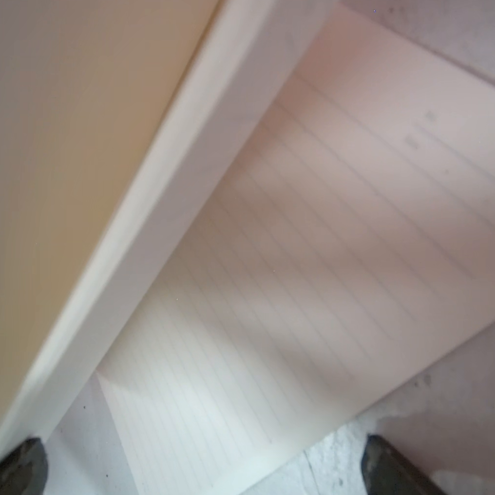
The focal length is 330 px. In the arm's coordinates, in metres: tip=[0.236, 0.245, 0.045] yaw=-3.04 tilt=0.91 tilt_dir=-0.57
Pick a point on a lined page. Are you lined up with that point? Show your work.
Lined page: pixel (337, 261)
Where the gripper would land if it went straight down: (281, 421)
Error right in the image ~ 0.023 m
Error up in the image ~ 0.054 m
Image right, in the arm's axes = (cos(yaw), sin(yaw)) = (cos(-3.04), sin(-3.04)) = (-0.995, -0.101)
Image up, in the arm's axes = (-sin(yaw), cos(yaw)) = (0.101, -0.995)
Move = error right * image right + error up * image up = 0.023 * (-0.995, -0.101) + 0.054 * (0.101, -0.995) = (-0.017, -0.056) m
Goal = tip + move = (0.236, 0.245) + (-0.017, -0.056) = (0.219, 0.189) m
Distance to move = sqrt((-0.017)**2 + (-0.056)**2) = 0.059 m
Lined up (within 0.02 m)? 0.059 >= 0.02, so no
